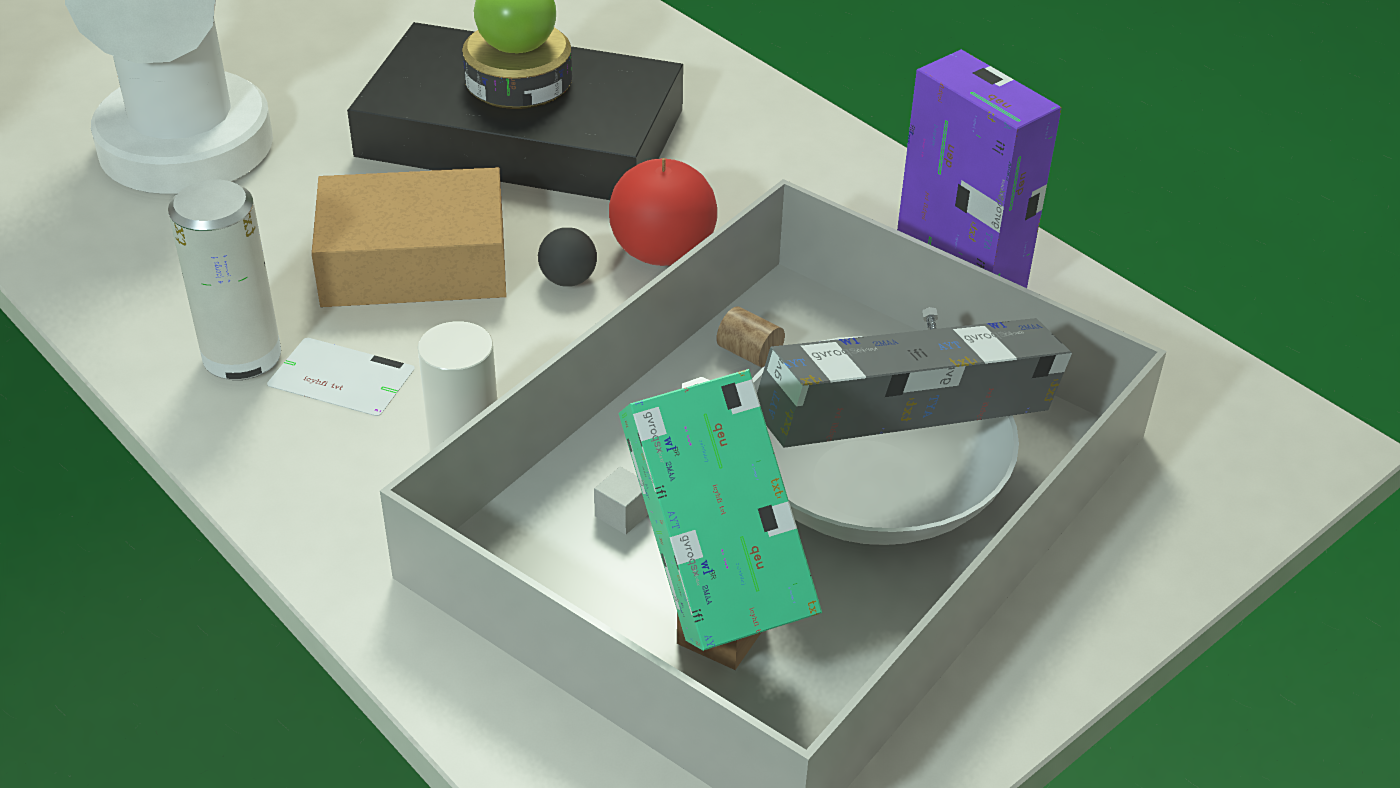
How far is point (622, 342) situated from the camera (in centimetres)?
112.8

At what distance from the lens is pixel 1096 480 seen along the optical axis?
108.7 centimetres

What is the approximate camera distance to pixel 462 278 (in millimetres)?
1218

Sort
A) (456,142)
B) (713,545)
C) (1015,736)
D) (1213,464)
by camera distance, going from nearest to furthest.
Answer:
(713,545) → (1015,736) → (1213,464) → (456,142)

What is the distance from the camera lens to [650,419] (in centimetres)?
89.2

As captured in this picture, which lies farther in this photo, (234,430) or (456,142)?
(456,142)

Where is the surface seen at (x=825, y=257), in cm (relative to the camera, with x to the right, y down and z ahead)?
(9.0, -9.8, 123.2)

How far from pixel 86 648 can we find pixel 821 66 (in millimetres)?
1642

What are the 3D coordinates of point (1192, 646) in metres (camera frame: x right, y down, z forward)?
(0.293, 0.150, 1.018)

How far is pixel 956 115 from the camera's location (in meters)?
1.155

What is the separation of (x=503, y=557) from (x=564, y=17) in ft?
2.144

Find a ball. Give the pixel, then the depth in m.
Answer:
(567, 256), 1.216 m

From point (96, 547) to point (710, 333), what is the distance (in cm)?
124.6

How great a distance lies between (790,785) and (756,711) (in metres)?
0.091

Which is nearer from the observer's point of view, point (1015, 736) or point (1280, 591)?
point (1015, 736)

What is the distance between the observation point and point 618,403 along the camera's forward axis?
3.771ft

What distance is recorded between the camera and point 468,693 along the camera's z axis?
38.23 inches

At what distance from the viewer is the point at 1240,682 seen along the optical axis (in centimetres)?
203.7
